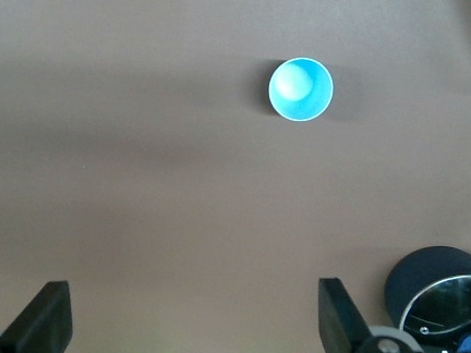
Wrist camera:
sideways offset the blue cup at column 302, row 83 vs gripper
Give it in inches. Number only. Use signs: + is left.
-4.7
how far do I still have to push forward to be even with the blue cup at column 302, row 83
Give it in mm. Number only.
411
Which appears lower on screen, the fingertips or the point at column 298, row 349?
the point at column 298, row 349
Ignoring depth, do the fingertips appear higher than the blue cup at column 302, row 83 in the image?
no
